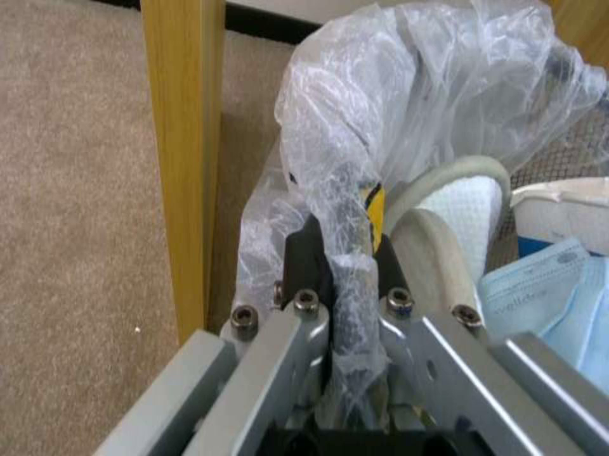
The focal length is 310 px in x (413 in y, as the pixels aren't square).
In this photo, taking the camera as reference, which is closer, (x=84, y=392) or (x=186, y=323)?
(x=186, y=323)

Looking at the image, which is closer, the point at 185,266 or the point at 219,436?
the point at 219,436

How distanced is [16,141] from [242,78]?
0.37 metres

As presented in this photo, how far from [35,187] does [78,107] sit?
0.13 m

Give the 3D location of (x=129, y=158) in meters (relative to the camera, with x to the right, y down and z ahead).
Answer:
(-0.259, -0.081, 0.457)

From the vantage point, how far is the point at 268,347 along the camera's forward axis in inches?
3.09

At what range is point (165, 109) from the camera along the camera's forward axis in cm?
15.7

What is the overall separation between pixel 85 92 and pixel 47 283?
0.877 ft

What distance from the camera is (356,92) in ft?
0.42

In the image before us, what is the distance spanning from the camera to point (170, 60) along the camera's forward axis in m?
0.14

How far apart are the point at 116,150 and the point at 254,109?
244 mm

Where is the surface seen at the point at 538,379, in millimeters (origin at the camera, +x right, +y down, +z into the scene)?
(54, 26, 70)

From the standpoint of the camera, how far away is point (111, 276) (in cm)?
36.9

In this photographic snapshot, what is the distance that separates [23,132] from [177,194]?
1.350 feet

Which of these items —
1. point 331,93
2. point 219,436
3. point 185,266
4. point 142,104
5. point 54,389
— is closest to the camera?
point 219,436

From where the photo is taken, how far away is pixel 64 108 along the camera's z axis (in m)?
0.47

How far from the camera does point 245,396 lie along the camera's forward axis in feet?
0.22

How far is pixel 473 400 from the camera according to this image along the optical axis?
70 mm

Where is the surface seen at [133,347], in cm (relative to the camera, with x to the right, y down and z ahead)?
(-18.7, 9.7, 33.8)

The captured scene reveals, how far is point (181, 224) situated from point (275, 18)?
2.062ft

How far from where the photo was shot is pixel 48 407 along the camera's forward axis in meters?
0.29

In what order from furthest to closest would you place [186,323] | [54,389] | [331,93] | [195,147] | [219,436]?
[54,389] → [186,323] → [195,147] → [331,93] → [219,436]
